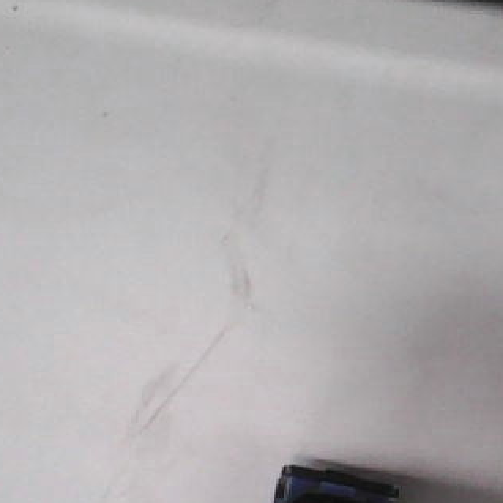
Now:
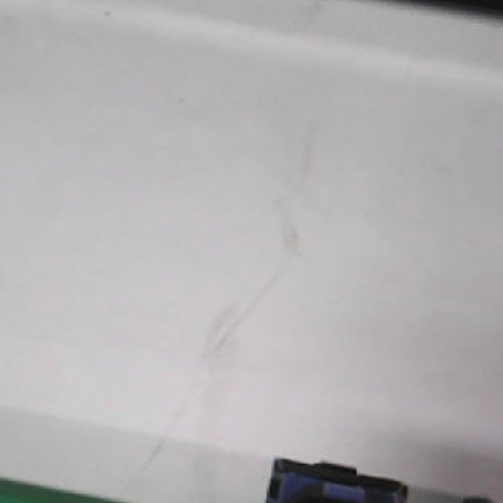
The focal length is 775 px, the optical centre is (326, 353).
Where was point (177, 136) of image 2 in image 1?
[99, 158]
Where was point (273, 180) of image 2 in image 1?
[219, 212]
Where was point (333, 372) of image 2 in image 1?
[296, 456]
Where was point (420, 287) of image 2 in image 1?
[405, 345]
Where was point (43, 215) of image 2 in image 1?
out of view
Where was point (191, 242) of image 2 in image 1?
[116, 290]
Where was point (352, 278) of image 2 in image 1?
[319, 334]
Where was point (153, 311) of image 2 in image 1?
[68, 378]
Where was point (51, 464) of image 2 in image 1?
out of view
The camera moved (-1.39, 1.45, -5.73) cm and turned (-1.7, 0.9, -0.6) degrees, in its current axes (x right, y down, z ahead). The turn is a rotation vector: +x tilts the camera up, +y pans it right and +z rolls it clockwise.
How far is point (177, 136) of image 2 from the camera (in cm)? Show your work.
Match in image 1: (99, 158)
Lens distortion: small
With the camera's turn undone = (99, 158) rotated by (1.7, -0.9, 0.6) degrees = (86, 130)
Parallax in x = 86 - 177 = -91 px
Pixels from centre = 86 - 326 = -240 px
Depth = (focal length · move right - pixels from centre · move ahead) / parallax = (775 · (-1.39) - (-240) · (-5.73)) / (-91) = (-1077.25 - 1375.2) / (-91) = -2452.45 / (-91) = 26.9 cm
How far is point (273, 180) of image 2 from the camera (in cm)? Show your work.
Match in image 1: (219, 212)
Lens distortion: small
With the camera's turn undone = (219, 212) rotated by (1.7, -0.9, 0.6) degrees = (208, 187)
Parallax in x = 208 - 273 = -65 px
Pixels from centre = 208 - 326 = -118 px
Depth = (focal length · move right - pixels from centre · move ahead) / parallax = (775 · (-1.39) - (-118) · (-5.73)) / (-65) = (-1077.25 - 676.14) / (-65) = -1753.39 / (-65) = 27.0 cm
